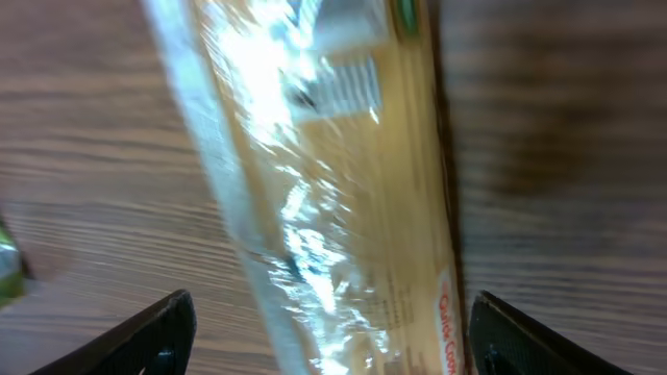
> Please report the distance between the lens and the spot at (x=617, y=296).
0.115 m.
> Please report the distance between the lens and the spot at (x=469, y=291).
0.133 m.
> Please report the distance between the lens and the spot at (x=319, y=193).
0.113 m.
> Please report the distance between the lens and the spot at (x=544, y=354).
0.063 m.
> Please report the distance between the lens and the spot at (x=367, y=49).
0.092 m.
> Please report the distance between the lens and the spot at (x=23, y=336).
0.313 m.
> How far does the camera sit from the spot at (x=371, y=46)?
0.092 m.
